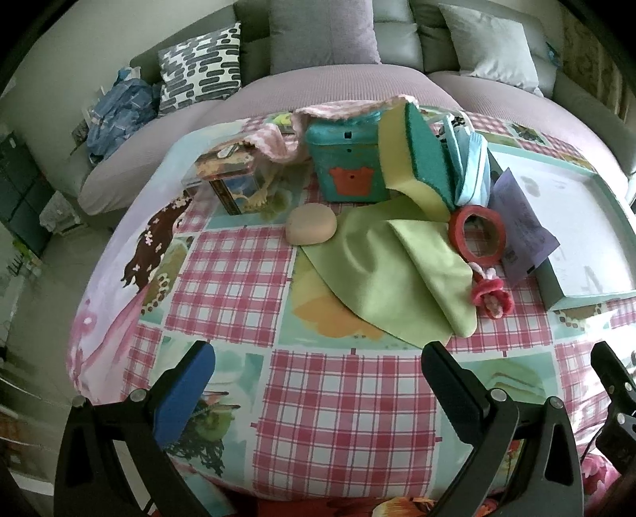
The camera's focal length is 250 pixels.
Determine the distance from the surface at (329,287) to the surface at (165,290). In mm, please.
180
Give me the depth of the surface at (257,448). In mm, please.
138
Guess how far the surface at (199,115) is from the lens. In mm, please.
646
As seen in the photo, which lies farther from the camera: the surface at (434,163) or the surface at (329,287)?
surface at (329,287)
